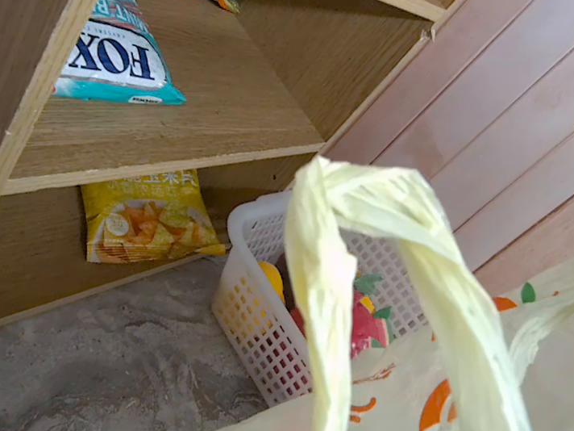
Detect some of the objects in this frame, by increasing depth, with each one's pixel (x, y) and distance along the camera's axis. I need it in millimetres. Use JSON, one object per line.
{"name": "white plastic basket", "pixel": [257, 324], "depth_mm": 474}
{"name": "yellow snack bag", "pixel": [138, 219], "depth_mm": 482}

